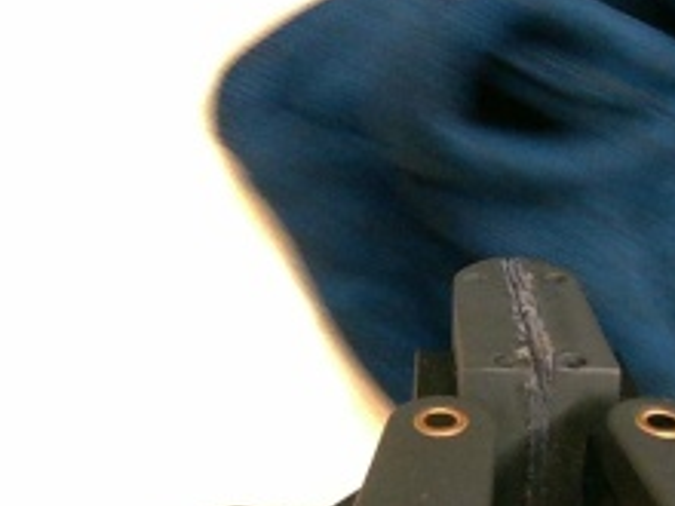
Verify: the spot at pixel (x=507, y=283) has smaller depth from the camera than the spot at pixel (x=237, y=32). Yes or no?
Yes
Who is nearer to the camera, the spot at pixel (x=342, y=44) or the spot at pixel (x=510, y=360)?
The spot at pixel (x=510, y=360)
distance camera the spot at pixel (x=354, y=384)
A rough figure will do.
Approx. 153 millimetres
